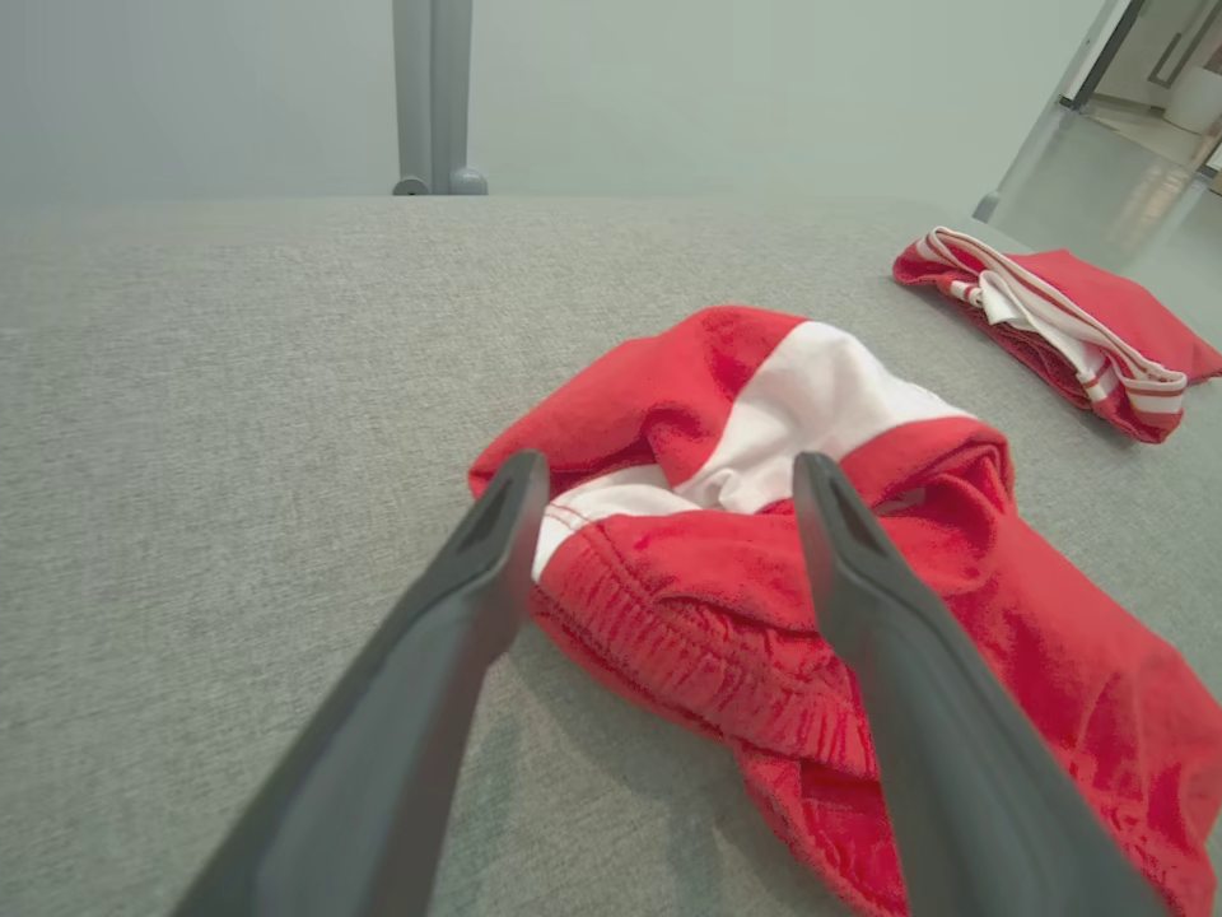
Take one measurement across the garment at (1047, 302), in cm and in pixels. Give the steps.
True size ≈ 15.5 cm
Opposite edges: (940, 228), (1183, 398)
Size in pixels = √((1183 - 940)² + (398 - 228)²) = 297 px
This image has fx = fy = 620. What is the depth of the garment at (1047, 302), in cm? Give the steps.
Depth = focal length × true size / size in pixels = 620 × 15.5 / 297 = 32.4 cm
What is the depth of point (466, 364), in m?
0.242
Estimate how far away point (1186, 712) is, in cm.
15.8
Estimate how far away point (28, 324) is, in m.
0.209
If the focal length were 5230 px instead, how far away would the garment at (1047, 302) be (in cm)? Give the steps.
Depth = focal length × true size / size in pixels = 5230 × 15.5 / 297 = 272.9 cm
